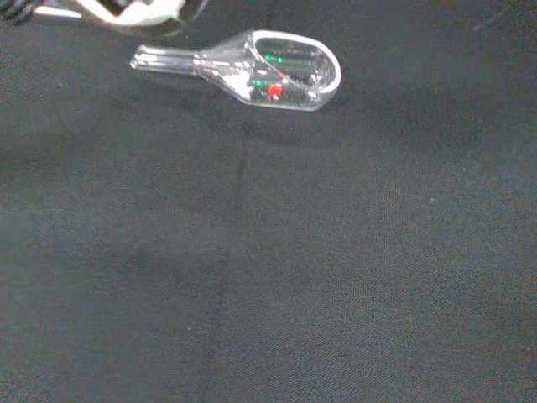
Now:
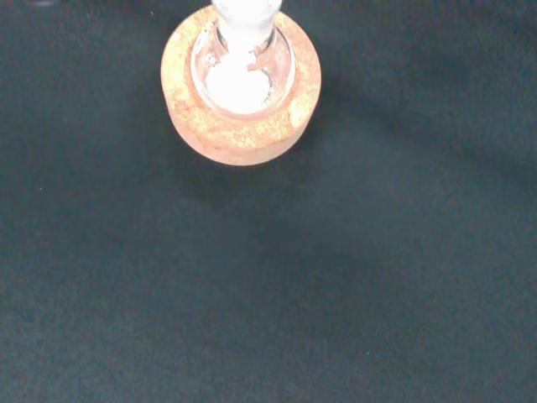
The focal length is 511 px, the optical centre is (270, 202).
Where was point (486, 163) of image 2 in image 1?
[76, 268]
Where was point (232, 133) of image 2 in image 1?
out of view
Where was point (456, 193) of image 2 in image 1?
[35, 318]
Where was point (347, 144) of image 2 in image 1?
out of view
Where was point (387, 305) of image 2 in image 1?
out of view
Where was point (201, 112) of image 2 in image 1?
out of view
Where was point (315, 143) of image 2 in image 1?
out of view
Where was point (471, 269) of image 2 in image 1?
out of view
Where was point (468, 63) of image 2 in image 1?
[53, 159]
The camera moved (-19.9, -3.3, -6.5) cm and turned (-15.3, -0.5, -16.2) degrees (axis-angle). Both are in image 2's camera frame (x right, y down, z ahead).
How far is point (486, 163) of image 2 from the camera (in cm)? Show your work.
In image 1: (76, 268)
Lens distortion: small
With the camera's turn undone = (76, 268) rotated by (15.3, 0.5, 16.2) degrees = (87, 75)
Shift in x = 87 - 486 = -399 px
Pixels from centre = 87 - 270 = -183 px
Depth = (focal length × move right - pixels from centre × move ahead) / shift = (511 × (-19.9) - (-183) × (-6.5)) / (-399) = (-10168.9 - 1189.5) / (-399) = -11358.4 / (-399) = 28.5 cm
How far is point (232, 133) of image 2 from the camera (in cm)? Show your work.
In image 1: out of view, so can't triangulate
Depth ≈ 24.4 cm
